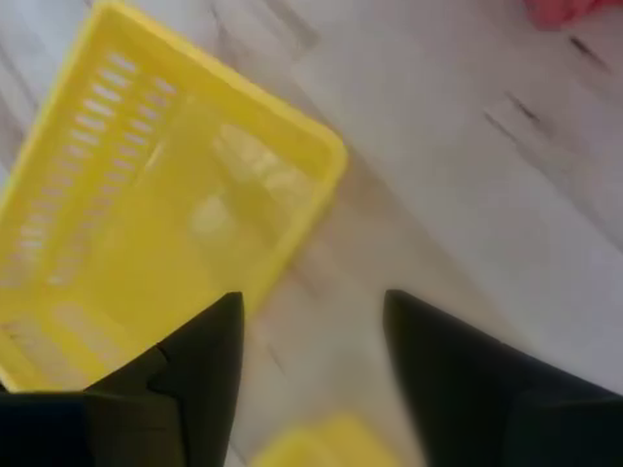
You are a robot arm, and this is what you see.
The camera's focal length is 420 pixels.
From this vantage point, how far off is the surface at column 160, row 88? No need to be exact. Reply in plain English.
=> Roughly 18 centimetres.
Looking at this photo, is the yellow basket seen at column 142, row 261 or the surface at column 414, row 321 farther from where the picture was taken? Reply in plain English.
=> The yellow basket seen at column 142, row 261 is further.
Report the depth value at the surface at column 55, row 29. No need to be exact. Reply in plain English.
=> The surface at column 55, row 29 sits about 23 centimetres away.
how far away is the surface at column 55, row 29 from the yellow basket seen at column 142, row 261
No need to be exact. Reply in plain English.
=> Roughly 15 centimetres in a straight line.
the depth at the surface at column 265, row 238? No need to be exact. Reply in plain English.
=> Estimated at 18 centimetres.
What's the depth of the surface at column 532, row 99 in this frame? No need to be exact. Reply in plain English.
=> I'd say 16 centimetres.
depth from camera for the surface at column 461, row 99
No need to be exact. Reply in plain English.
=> Roughly 17 centimetres.
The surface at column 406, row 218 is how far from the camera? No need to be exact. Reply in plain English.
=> The depth is 17 centimetres.
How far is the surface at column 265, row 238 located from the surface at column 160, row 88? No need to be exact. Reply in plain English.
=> Looks like 8 centimetres.
